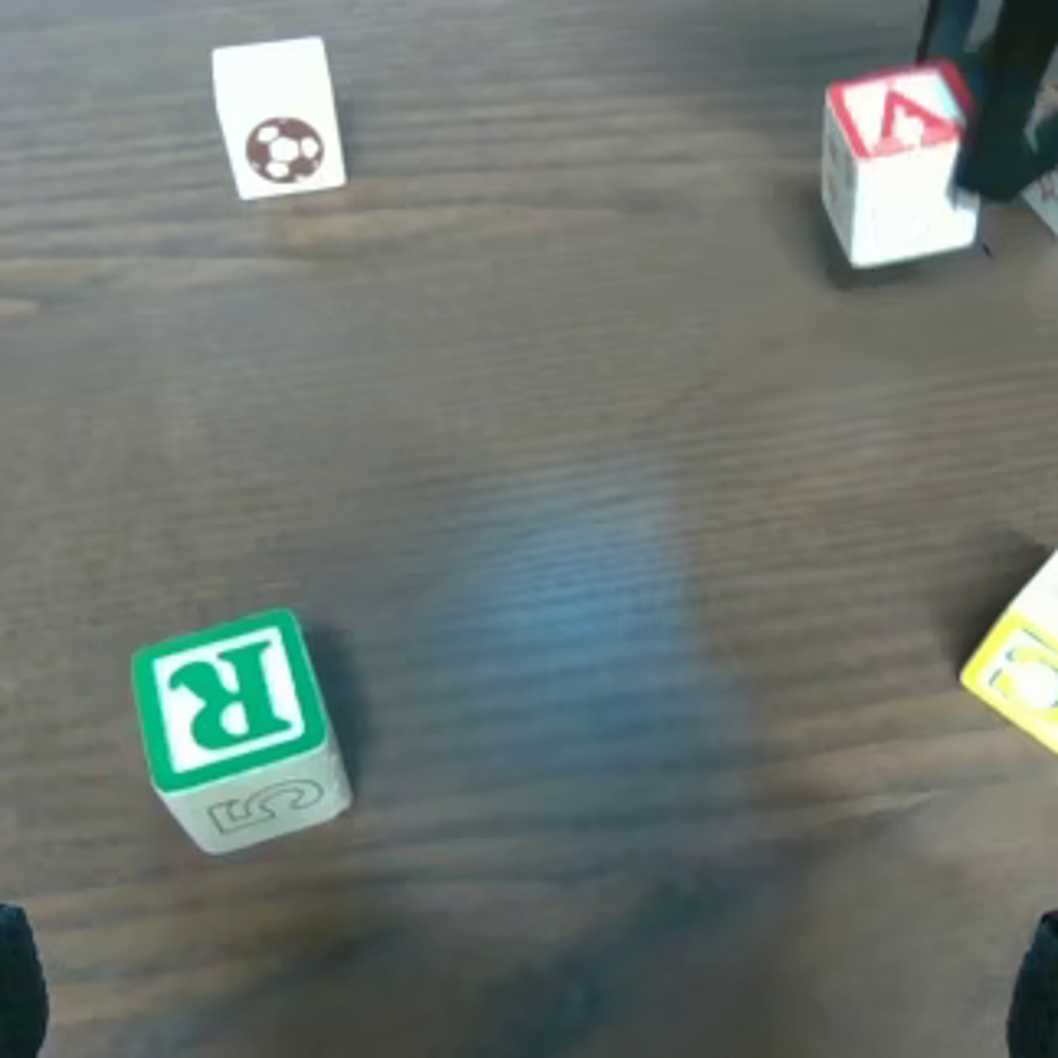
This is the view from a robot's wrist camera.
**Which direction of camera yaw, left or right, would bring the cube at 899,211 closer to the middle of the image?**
right

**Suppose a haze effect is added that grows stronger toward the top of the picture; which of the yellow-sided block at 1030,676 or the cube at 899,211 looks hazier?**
the cube

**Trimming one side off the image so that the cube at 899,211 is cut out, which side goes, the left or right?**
right

